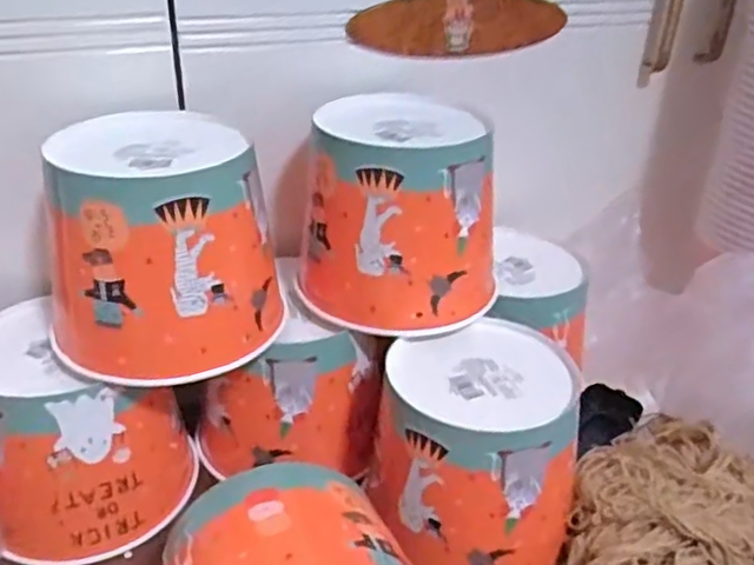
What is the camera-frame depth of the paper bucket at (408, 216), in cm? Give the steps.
Edges: (394, 93), (394, 336)
Actual size across the view ≈ 18.5 cm
Size in the image = 336 − 93 = 243 px
Focal length ≈ 730 px
Distance = focal length × actual size / size in the image = 730 × 18.5 / 243 = 55.6 cm
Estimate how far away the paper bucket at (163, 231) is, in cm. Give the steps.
Edges: (163, 111), (163, 386)
Actual size across the view ≈ 18.9 cm
Size in the image = 386 − 111 = 275 px
Distance = focal length × actual size / size in the image = 730 × 18.9 / 275 = 50.2 cm
